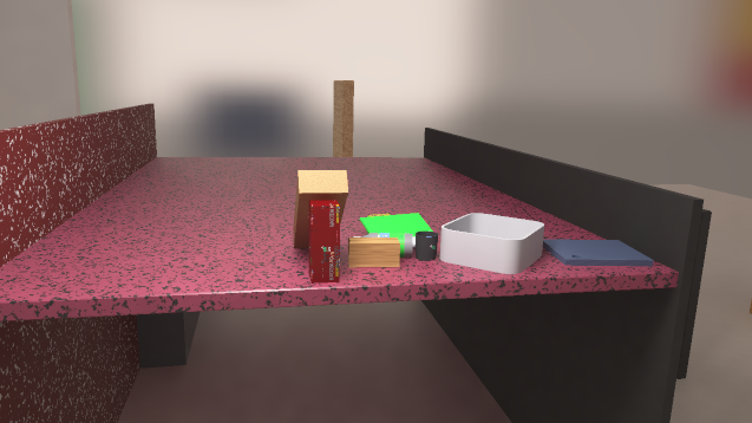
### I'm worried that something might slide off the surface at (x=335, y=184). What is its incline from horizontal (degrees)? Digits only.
51

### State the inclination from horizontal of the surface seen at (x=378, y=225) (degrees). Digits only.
22

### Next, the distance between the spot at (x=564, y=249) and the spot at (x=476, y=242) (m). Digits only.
0.211

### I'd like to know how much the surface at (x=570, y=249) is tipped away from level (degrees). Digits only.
1

